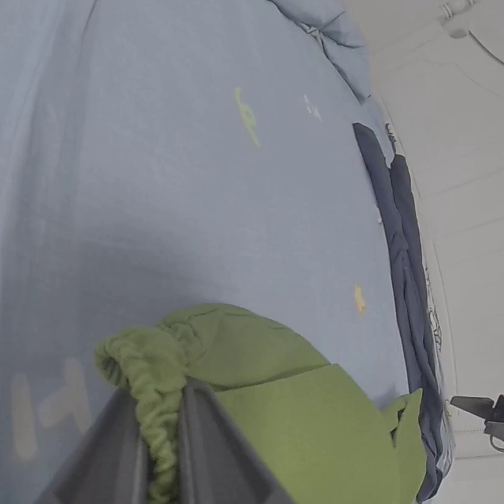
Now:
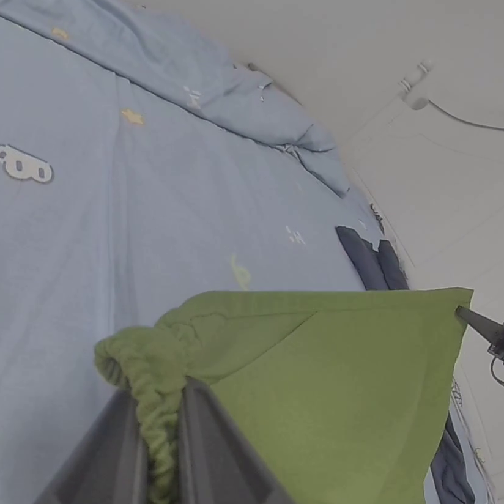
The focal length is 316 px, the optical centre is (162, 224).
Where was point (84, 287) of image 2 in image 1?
[7, 42]
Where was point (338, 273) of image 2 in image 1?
[351, 169]
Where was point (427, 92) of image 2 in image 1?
[469, 24]
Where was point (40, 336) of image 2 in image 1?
out of view
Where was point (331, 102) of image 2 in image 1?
[362, 11]
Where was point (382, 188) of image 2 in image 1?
[402, 109]
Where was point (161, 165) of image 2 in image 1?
out of view
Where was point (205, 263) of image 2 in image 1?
[202, 80]
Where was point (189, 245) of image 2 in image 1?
[182, 53]
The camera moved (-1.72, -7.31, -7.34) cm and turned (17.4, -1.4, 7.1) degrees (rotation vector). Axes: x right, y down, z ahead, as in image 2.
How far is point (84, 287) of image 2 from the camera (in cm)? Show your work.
Match in image 1: (7, 42)
Lens distortion: too large to triangulate
Depth by eye: about 20.6 cm
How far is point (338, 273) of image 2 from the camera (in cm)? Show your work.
Match in image 1: (351, 169)
Lens distortion: too large to triangulate
Depth by eye: about 49.8 cm
